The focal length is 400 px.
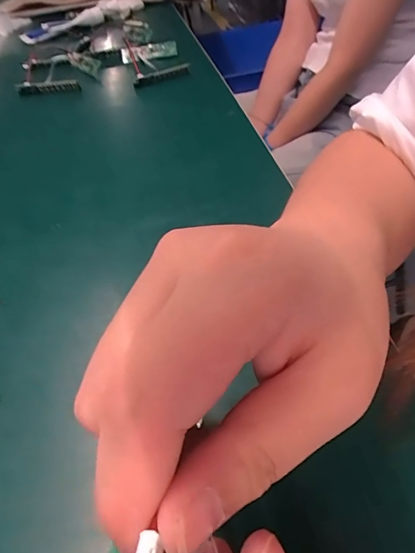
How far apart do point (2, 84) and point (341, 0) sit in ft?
1.728

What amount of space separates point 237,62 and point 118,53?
0.703 metres

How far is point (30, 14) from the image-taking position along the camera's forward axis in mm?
906

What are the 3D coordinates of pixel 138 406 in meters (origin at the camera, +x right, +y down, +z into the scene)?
(-0.013, 0.025, 0.077)

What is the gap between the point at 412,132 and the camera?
9.79 inches

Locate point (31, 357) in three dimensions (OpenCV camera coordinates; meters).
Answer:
(-0.106, 0.049, 0.244)

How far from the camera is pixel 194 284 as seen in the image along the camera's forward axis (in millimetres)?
89

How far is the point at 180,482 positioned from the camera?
0.267 ft

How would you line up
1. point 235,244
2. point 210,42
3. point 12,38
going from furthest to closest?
1. point 210,42
2. point 12,38
3. point 235,244

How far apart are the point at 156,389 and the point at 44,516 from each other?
0.486 ft

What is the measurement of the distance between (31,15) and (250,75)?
1.721 feet

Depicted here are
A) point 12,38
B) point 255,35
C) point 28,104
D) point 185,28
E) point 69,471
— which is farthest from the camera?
point 255,35

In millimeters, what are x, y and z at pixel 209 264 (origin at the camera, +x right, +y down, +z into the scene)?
(0, -3, 90)

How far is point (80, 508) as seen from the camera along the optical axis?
0.182 meters

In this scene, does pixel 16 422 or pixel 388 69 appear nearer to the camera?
pixel 16 422

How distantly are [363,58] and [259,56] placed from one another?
0.762 meters

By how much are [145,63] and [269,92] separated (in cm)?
31.4

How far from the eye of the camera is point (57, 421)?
8.33 inches

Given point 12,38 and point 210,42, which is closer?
point 12,38

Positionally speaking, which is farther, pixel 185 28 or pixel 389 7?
pixel 185 28

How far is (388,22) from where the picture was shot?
1.986 ft

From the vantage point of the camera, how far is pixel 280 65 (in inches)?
32.74

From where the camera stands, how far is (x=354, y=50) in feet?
2.044
